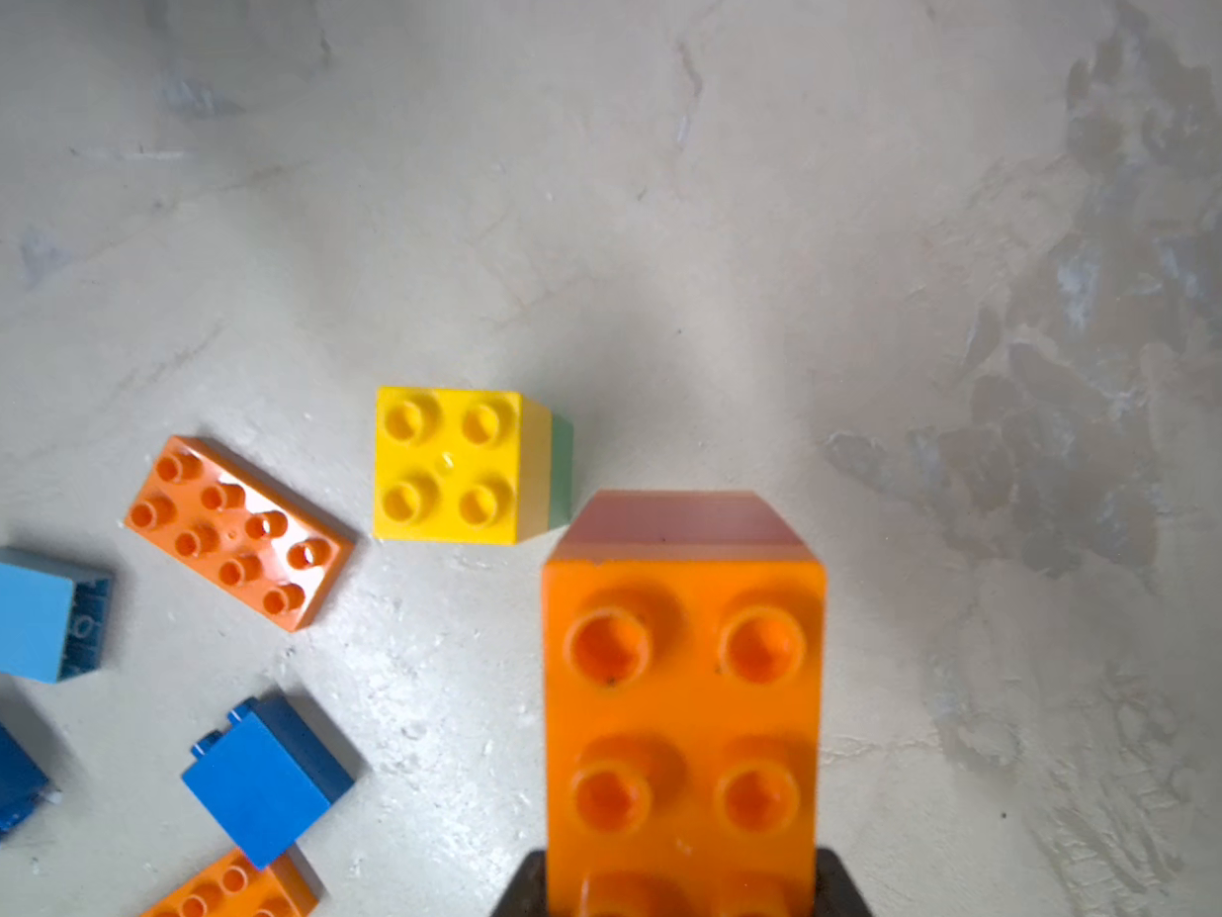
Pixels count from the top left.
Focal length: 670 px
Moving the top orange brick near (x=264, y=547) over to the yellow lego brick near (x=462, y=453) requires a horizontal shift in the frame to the right.
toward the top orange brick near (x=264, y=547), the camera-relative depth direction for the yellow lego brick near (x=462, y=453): farther
